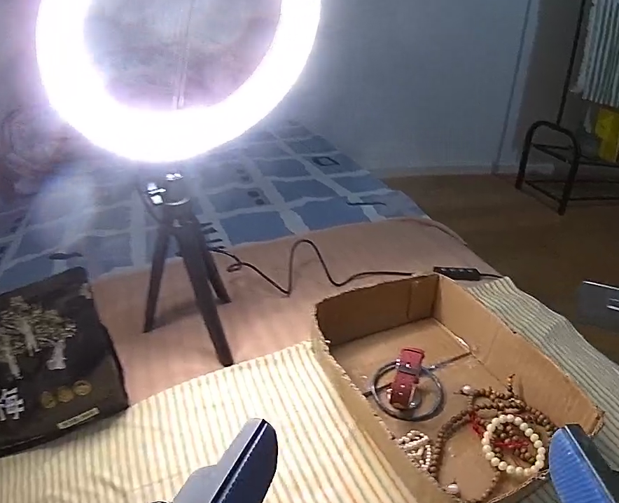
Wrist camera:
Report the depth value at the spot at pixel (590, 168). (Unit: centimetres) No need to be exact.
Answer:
213
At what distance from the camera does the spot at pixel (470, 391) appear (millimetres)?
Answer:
387
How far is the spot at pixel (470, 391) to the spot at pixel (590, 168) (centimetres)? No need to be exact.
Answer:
238
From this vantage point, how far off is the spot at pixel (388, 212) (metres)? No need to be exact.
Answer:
0.83
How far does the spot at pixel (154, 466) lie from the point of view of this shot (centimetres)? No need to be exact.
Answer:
33
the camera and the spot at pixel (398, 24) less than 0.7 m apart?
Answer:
no
